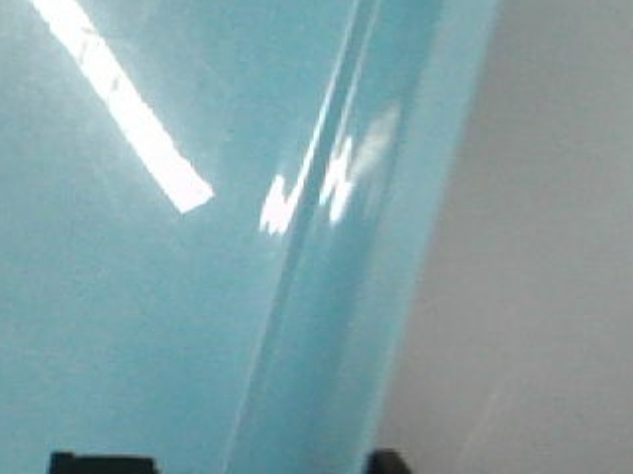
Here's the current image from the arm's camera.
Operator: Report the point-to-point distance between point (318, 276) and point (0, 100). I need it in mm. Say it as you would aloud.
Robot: fifty-nine millimetres
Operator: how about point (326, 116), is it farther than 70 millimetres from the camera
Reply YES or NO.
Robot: YES
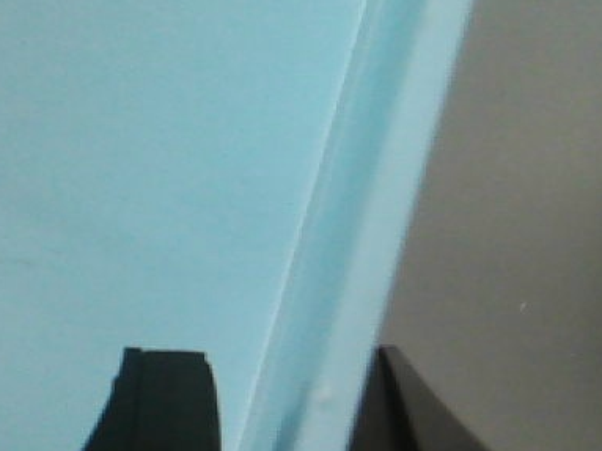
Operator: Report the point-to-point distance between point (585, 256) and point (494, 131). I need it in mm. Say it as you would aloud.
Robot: two hundred ten millimetres
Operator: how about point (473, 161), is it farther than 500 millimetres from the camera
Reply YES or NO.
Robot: YES
